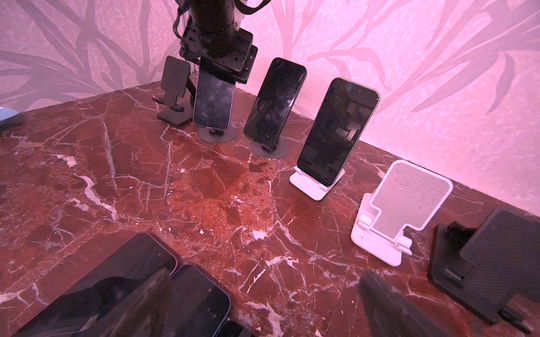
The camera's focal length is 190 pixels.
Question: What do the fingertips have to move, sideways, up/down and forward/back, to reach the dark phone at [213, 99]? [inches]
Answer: About 3.9 in to the left, 1.5 in up and 12.6 in forward.

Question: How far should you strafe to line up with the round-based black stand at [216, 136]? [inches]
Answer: 4.3 in to the left, roughly.

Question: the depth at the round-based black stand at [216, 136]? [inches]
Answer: The round-based black stand at [216, 136] sits about 16.5 in away.

